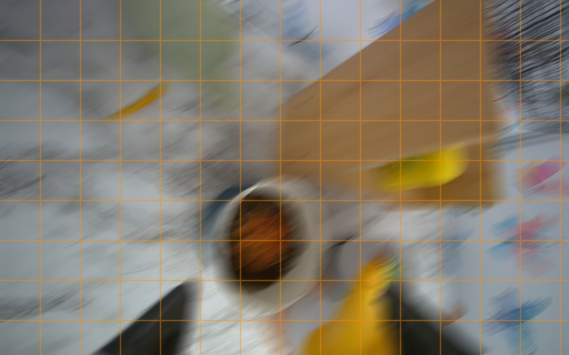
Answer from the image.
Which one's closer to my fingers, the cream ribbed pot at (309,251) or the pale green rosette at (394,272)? cream ribbed pot
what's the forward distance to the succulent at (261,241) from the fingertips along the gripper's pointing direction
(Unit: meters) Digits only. 0.120
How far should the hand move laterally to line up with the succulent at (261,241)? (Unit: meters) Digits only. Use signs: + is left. +0.030
